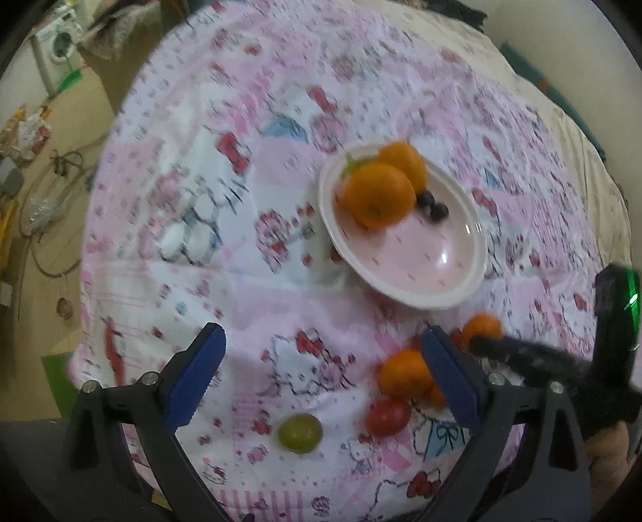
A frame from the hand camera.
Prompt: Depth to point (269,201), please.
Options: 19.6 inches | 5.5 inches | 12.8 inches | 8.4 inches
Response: 8.4 inches

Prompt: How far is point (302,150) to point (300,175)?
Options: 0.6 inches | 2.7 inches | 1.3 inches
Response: 1.3 inches

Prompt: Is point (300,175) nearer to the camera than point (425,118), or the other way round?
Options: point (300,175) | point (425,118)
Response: point (300,175)

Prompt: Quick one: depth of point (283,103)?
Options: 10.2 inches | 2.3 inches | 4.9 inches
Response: 10.2 inches

